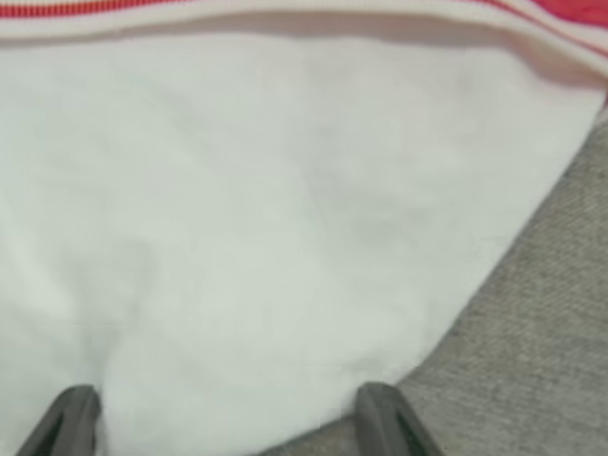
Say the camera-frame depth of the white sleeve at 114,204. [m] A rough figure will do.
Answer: 0.11 m
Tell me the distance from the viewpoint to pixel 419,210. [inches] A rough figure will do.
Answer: 5 in
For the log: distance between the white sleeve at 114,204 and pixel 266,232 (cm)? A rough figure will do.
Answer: 3 cm
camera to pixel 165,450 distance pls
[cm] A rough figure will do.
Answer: 10 cm
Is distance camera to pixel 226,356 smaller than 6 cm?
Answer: No
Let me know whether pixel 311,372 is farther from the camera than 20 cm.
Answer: No
